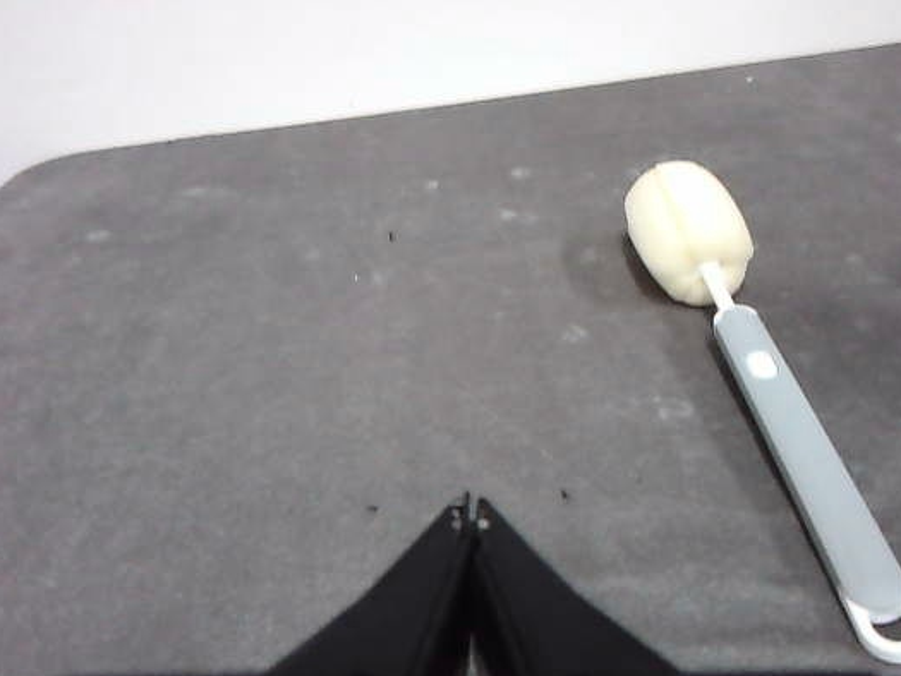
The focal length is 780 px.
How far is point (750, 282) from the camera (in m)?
0.40
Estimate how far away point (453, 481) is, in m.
0.30
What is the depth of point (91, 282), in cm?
48.4
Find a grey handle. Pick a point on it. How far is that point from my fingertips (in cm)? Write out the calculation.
Where the fingertips would meet: pixel (468, 525), depth ≈ 13.3 cm
Grey handle: pixel (862, 565), depth ≈ 23.4 cm
Ahead = object depth - fingertip depth = 23.4 - 13.3 = 10.1 cm
Right of the fingertips ≈ 11.7 cm
Down from the fingertips ≈ 3.2 cm
Total distance = √(ahead² + right² + down²) = √(10.1² + 11.7² + 3.2²) = 15.8 cm
